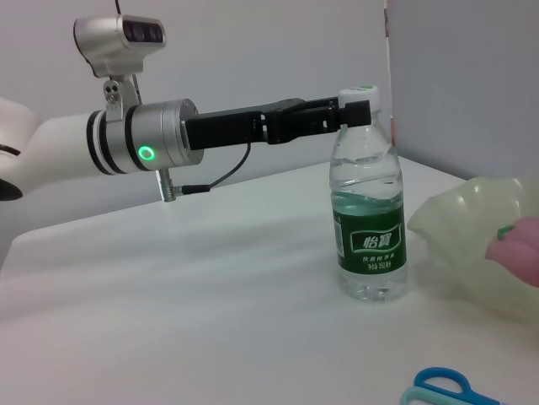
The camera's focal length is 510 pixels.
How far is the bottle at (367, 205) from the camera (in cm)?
42.4
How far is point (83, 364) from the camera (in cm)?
41.3
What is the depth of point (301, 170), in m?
0.843
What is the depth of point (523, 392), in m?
0.319
